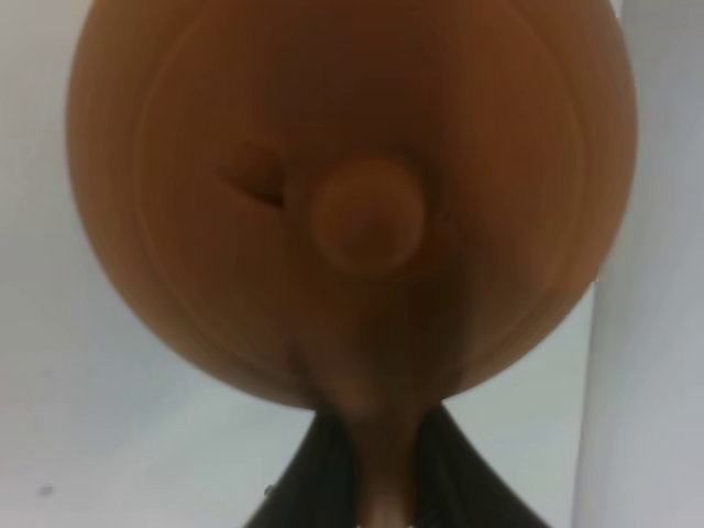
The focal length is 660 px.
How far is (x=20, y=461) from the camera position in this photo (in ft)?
0.639

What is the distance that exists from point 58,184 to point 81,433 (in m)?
0.081

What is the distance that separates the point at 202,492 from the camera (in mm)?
249

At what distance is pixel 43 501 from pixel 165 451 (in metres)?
0.040

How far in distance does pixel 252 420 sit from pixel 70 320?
87 mm

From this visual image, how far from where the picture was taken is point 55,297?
17.7 cm

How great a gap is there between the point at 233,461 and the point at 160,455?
33 mm

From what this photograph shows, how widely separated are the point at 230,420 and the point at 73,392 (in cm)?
6.3

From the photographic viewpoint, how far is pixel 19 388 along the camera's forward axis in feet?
0.600

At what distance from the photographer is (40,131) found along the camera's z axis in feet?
0.512

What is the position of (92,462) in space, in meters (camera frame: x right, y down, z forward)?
(-0.081, 0.061, 0.211)

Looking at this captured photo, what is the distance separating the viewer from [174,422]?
22.5 centimetres

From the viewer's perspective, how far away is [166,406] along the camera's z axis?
8.60 inches

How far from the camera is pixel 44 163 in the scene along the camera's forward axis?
16.0 cm

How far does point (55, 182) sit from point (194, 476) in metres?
0.126

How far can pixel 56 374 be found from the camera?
188 mm

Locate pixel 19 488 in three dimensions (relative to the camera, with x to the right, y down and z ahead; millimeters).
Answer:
(-98, 66, 199)

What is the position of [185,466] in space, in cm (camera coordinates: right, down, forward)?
(-5.8, 7.1, 23.8)
